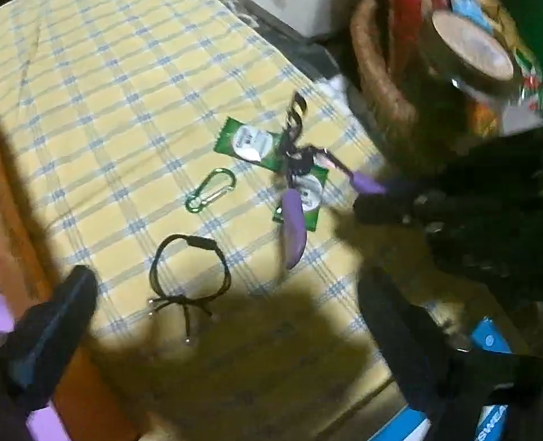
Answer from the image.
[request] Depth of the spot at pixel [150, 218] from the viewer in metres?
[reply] 0.251 metres.
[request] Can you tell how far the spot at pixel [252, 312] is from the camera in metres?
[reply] 0.236 metres.
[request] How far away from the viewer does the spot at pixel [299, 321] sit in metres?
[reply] 0.237 metres.
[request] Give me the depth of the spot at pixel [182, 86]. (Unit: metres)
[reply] 0.300 metres.
